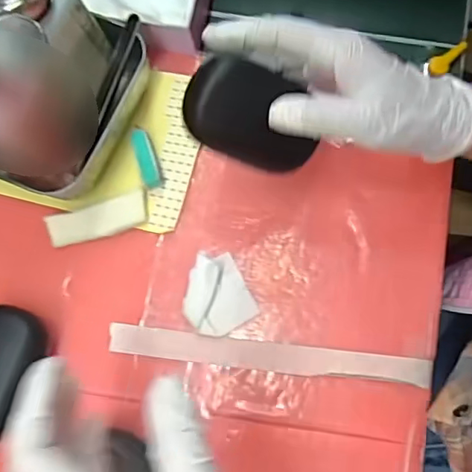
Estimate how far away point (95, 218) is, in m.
0.38
